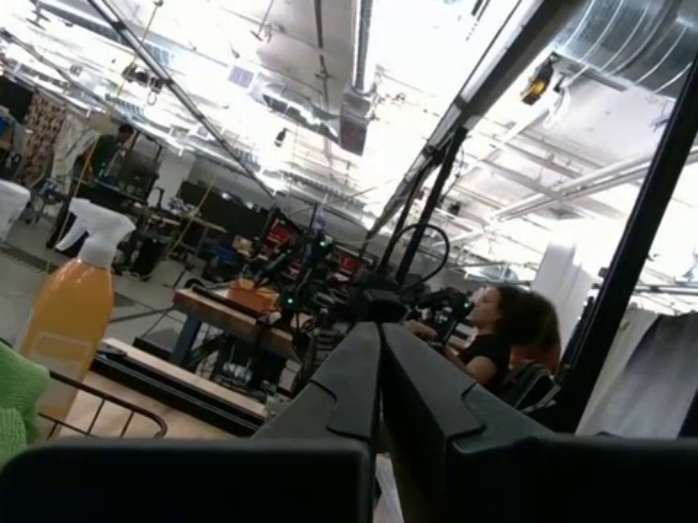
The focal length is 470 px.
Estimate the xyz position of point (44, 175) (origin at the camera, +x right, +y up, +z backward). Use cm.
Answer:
(-343.4, 97.5, -521.0)

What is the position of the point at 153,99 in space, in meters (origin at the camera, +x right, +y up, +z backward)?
(-2.340, 1.940, -5.579)

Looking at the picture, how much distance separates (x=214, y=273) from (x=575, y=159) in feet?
13.71

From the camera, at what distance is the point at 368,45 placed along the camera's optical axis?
383.5cm

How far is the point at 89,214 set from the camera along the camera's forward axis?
483 millimetres

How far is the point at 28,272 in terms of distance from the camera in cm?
418.6

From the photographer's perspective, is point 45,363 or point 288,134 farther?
point 288,134

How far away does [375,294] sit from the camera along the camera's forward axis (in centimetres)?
62.4

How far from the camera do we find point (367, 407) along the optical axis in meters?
0.07

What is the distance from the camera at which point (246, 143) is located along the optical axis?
5.81 m

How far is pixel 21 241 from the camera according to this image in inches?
194.27

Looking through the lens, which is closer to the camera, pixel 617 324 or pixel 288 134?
pixel 617 324

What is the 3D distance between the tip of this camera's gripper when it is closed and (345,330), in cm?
54.1

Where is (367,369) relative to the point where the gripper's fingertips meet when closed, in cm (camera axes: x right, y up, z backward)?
(-0.5, 0.2, 3.0)

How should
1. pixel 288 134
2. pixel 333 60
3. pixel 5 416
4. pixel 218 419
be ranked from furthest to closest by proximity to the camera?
pixel 288 134, pixel 333 60, pixel 218 419, pixel 5 416

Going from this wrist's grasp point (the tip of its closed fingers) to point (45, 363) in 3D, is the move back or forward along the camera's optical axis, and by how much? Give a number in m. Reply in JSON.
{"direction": "forward", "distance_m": 0.358}

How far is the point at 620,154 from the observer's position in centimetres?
409.6

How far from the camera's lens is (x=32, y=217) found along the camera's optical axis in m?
5.23

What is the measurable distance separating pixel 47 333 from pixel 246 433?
1.177 ft

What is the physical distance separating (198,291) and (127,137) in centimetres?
442.5

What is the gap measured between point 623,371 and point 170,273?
488.9 cm

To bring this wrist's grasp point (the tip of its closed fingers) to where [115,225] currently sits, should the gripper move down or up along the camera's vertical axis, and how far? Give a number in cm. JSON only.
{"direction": "up", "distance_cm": 5.9}

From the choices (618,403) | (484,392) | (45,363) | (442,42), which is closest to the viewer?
(484,392)

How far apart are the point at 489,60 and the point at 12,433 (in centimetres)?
265.9

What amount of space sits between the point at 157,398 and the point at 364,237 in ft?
17.08

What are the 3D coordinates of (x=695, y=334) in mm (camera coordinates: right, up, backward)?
(1942, -412, -2641)

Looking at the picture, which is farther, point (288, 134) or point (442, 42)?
point (288, 134)
